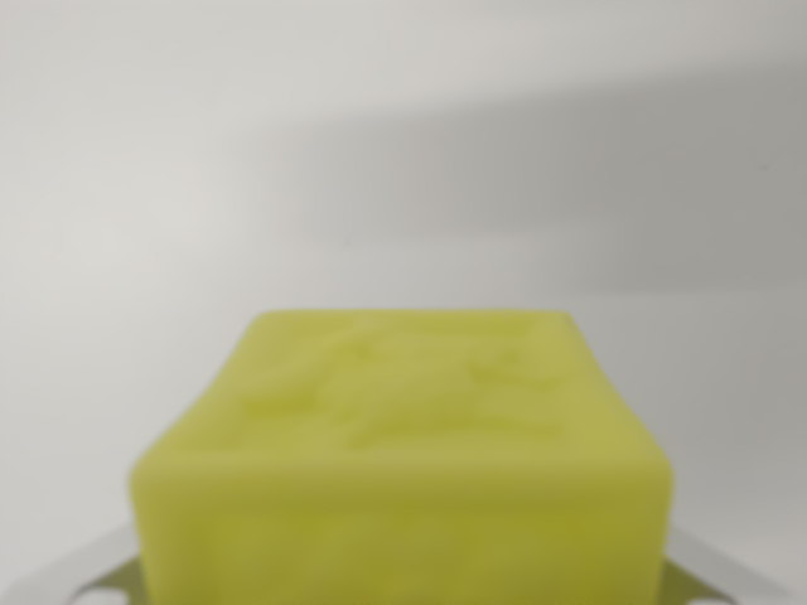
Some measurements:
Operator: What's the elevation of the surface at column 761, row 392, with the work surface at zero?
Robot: 0.0 centimeters
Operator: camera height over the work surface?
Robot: 22.3 centimeters
